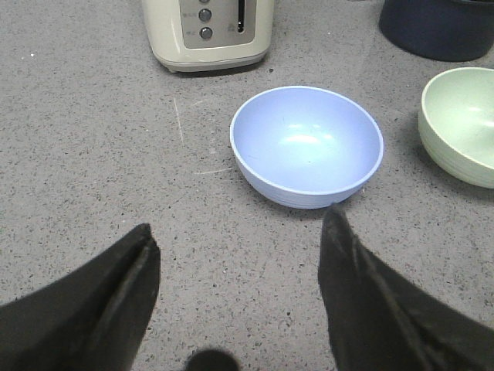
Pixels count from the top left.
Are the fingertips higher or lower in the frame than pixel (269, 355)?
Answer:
In the frame, the fingertips appear higher than pixel (269, 355).
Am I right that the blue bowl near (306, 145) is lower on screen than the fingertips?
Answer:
No.
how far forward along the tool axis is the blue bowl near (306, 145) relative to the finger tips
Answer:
274 mm along the approach axis.
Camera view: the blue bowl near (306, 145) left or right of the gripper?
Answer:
I'd say right.
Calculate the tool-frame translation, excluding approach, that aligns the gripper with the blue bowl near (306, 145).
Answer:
Shift 65 mm right and 41 mm down.
